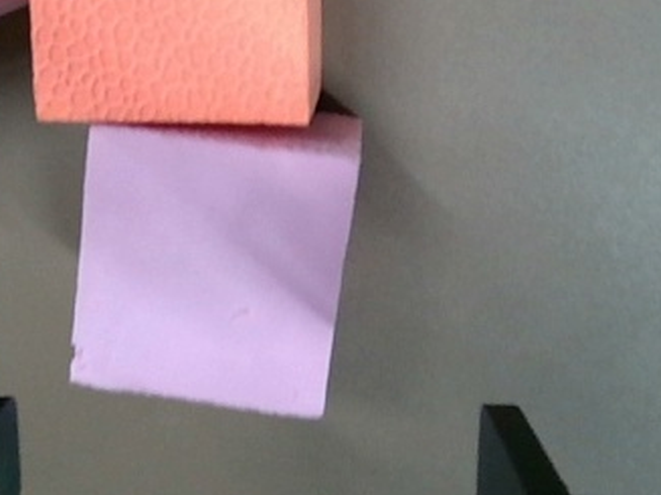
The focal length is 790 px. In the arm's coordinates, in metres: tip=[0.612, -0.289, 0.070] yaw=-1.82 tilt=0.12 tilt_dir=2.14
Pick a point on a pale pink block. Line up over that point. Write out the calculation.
Pale pink block: pixel (215, 267)
Where the gripper would land: (261, 401)
Error right in the image ≈ -0.009 m
Error up in the image ≈ 0.033 m
Image right, in the arm's axes = (cos(yaw), sin(yaw)) = (cos(-1.82), sin(-1.82)) = (-0.247, -0.969)
Image up, in the arm's axes = (-sin(yaw), cos(yaw)) = (0.969, -0.247)
Move = error right × image right + error up × image up = -0.009 × (-0.247, -0.969) + 0.033 × (0.969, -0.247) = (0.034, 0.001) m
New position = tip + move = (0.612, -0.289) + (0.034, 0.001) = (0.646, -0.288) m
Length of the move = √(0.034² + 0.001²) = 0.034 m
Lined up before the move (within 0.02 m)? 0.034 ≥ 0.02, so no
